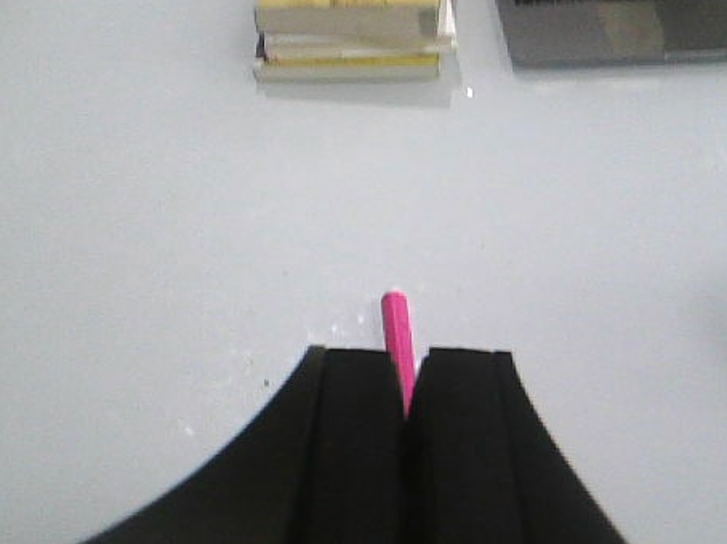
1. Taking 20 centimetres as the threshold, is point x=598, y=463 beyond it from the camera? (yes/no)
yes
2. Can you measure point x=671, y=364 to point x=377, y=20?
approximately 34.1 centimetres
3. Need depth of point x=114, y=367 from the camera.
approximately 47.4 centimetres
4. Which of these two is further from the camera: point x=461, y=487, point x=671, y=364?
point x=671, y=364
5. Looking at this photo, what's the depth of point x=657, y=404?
approximately 43.2 centimetres
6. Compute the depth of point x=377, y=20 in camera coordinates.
approximately 60.8 centimetres
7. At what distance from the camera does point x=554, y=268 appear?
approximately 50.1 centimetres
